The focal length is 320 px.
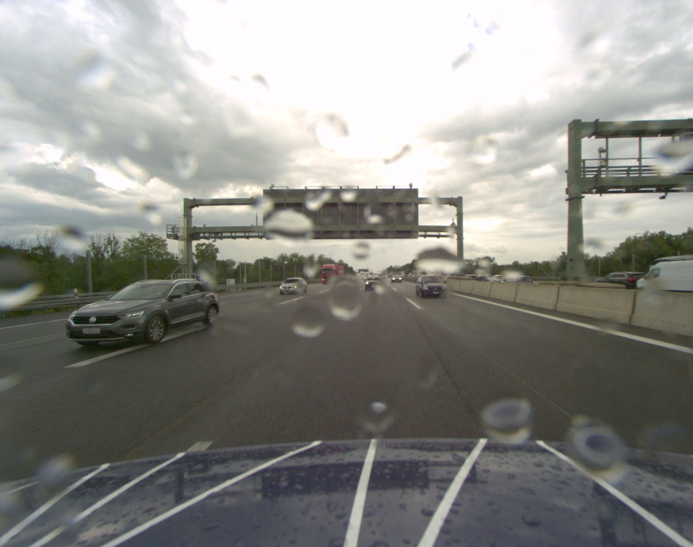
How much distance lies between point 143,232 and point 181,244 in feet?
158

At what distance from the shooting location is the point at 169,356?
7.40 m

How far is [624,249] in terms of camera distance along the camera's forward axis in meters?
70.7

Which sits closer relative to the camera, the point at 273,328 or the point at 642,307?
the point at 642,307

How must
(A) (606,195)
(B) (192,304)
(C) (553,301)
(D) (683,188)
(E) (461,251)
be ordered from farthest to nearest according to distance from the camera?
(E) (461,251) → (A) (606,195) → (D) (683,188) → (C) (553,301) → (B) (192,304)

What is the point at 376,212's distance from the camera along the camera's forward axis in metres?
35.2

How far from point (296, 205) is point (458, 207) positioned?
691 inches

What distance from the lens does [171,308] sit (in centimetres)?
879

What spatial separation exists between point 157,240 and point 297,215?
2121 inches

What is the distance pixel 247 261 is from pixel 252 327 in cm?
3851

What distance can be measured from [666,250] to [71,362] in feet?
312

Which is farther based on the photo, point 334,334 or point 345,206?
point 345,206

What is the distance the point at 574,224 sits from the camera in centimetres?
1363

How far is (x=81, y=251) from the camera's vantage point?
2589 centimetres

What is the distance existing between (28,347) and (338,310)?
9858 millimetres

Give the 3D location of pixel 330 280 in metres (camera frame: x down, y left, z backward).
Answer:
(1.38, 2.77, -63.78)

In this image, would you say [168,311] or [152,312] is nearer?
[152,312]

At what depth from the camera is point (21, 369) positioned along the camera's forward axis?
22.5 feet

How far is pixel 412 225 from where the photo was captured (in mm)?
34074

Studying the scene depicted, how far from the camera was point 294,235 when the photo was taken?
3612 cm

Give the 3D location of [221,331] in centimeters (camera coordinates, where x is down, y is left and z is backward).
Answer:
(182, 381, -1038)

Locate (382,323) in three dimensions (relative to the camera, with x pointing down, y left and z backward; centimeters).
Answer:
(166, -124, -1063)

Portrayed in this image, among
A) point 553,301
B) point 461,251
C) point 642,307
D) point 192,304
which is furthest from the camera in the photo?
point 461,251
